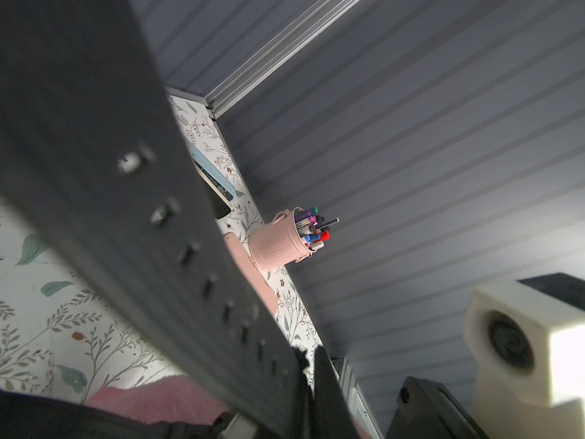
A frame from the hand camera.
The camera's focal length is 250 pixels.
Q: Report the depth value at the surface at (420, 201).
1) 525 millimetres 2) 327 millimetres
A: 1) 525 millimetres
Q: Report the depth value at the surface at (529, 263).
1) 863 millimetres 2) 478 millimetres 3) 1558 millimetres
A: 2) 478 millimetres
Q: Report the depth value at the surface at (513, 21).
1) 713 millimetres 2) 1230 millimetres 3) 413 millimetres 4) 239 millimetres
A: 3) 413 millimetres
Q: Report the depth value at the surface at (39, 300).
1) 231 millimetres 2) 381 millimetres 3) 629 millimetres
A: 1) 231 millimetres
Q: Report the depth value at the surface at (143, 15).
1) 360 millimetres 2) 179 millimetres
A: 1) 360 millimetres
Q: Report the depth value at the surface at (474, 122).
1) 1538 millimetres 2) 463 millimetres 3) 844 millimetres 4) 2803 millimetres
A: 2) 463 millimetres
